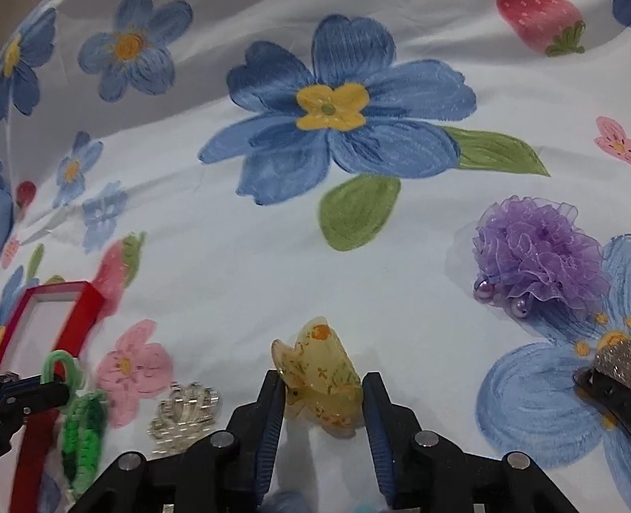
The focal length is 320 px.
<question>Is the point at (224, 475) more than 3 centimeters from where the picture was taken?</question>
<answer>yes</answer>
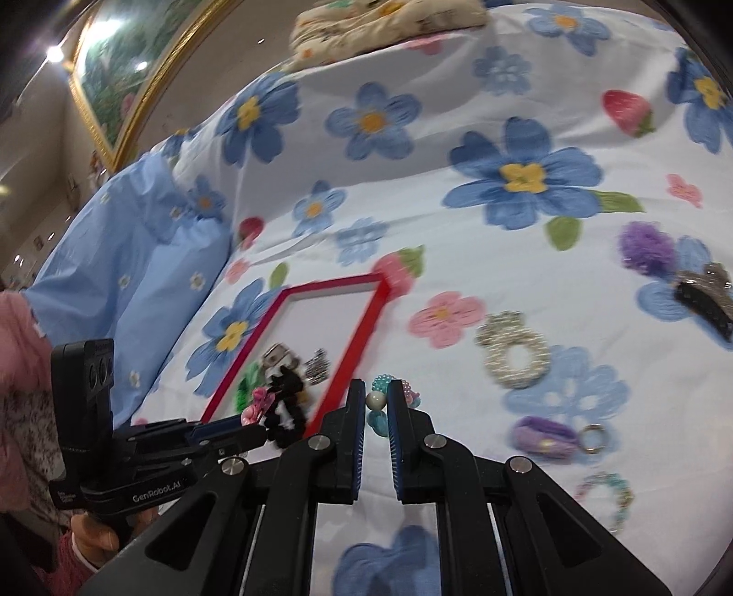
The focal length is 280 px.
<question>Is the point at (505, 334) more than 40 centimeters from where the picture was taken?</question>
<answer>no</answer>
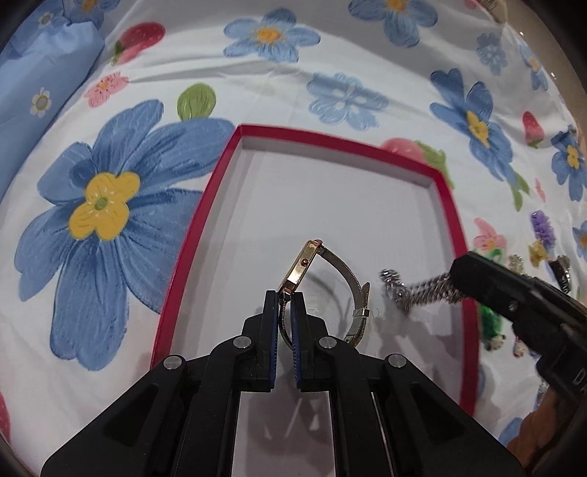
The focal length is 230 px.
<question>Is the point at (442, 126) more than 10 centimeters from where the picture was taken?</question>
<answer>yes</answer>
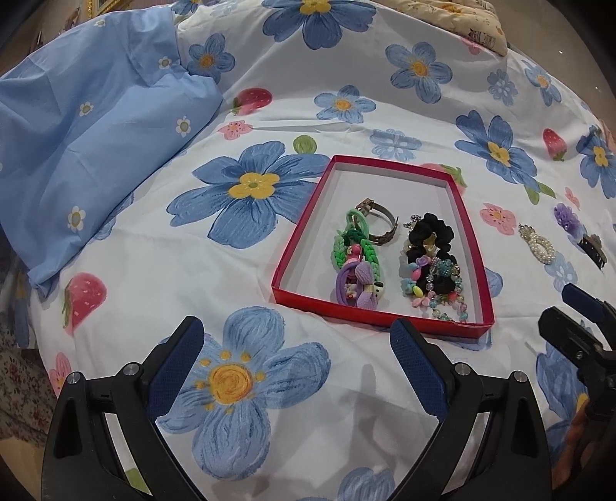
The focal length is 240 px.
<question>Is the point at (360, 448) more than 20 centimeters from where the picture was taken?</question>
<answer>no</answer>
